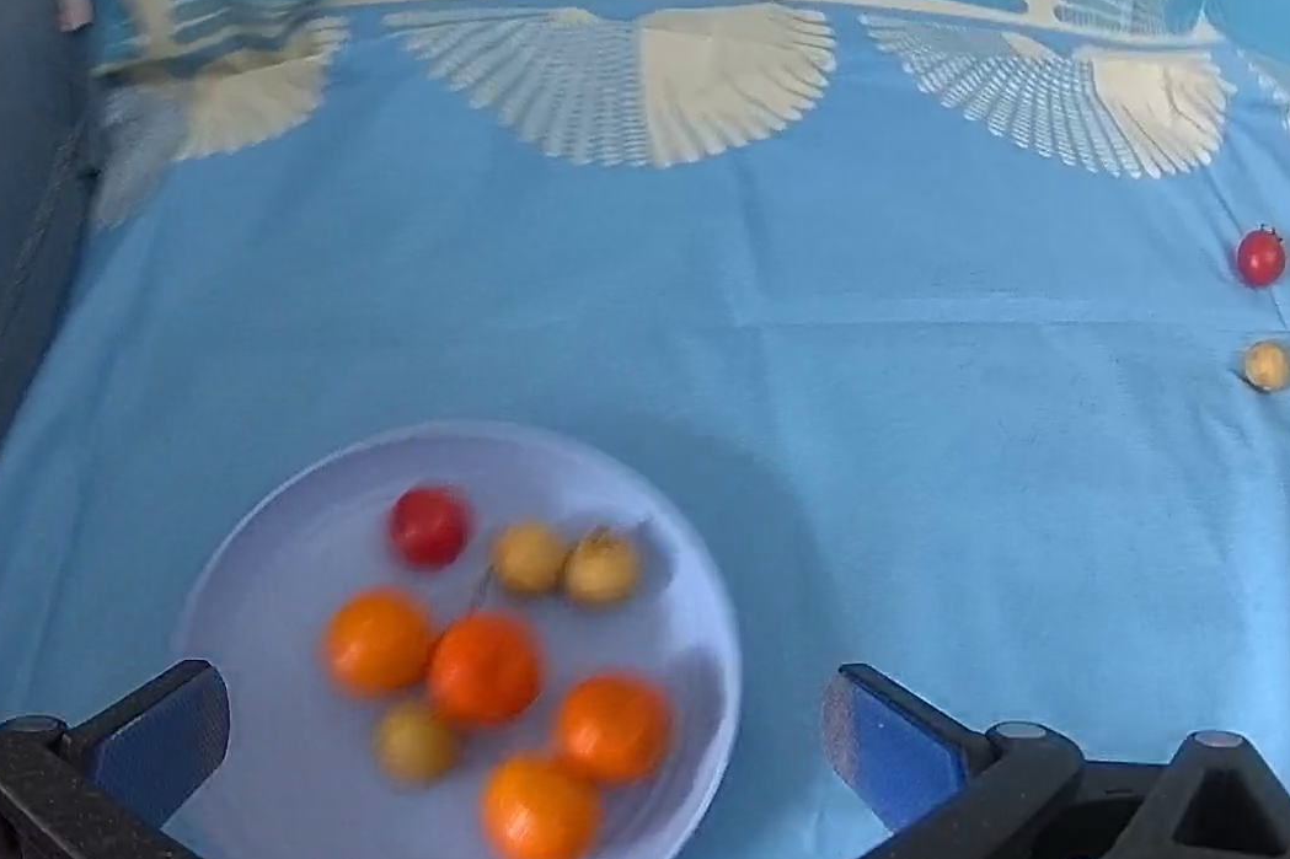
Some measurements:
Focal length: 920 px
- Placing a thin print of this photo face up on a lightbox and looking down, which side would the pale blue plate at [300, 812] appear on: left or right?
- Left
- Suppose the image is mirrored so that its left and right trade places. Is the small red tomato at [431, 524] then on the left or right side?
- Right
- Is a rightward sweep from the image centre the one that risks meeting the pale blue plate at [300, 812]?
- No
